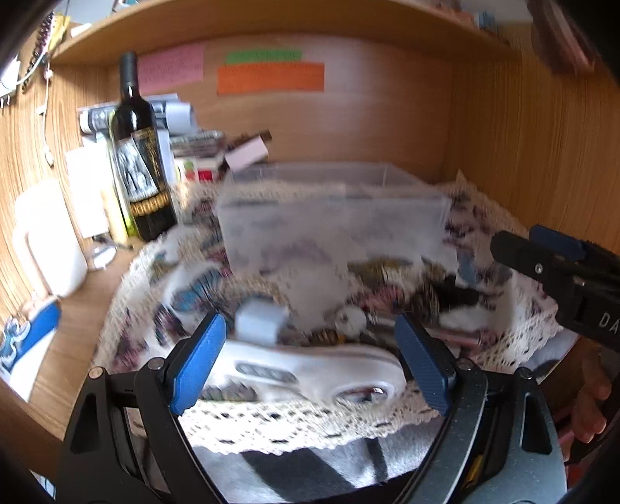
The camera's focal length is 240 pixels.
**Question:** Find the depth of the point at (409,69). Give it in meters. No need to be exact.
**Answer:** roughly 0.37 meters

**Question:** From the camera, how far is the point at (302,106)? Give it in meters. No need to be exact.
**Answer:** roughly 0.40 meters

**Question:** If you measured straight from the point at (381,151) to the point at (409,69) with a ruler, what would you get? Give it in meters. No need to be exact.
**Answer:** roughly 0.21 meters

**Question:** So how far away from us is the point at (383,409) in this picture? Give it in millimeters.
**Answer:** roughly 122 millimeters

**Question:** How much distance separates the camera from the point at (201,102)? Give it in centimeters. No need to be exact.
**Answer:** roughly 36 centimeters

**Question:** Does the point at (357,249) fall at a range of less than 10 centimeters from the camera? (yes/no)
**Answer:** no

